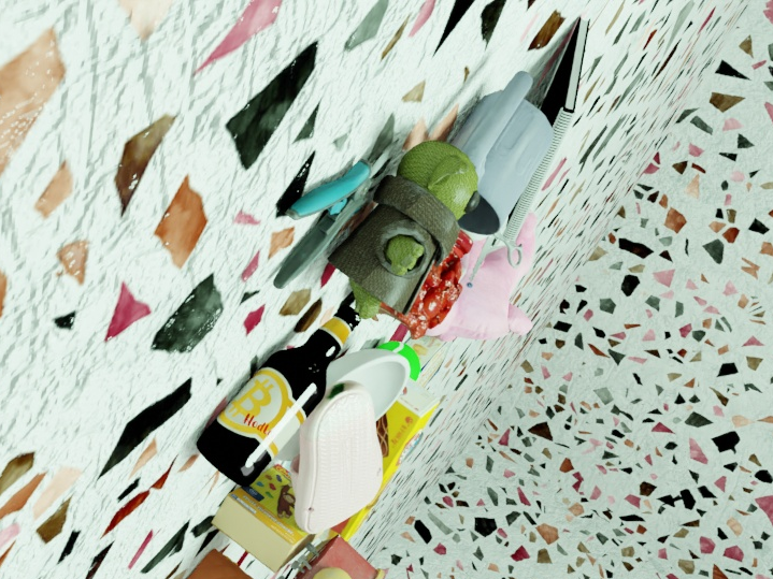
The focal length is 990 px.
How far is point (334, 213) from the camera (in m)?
0.722
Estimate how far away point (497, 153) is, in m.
0.845
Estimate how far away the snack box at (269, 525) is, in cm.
108.9
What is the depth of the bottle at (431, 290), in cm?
95.1
